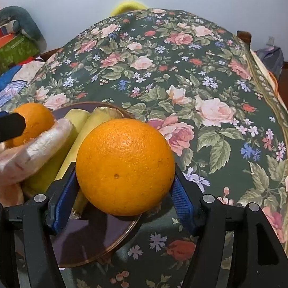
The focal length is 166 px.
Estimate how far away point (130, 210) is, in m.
0.09
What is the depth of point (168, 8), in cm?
98.2
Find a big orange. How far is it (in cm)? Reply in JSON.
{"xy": [124, 165], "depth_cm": 8.7}
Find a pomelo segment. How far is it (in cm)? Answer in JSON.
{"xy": [34, 151], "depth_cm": 11.8}
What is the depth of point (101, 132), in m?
0.10
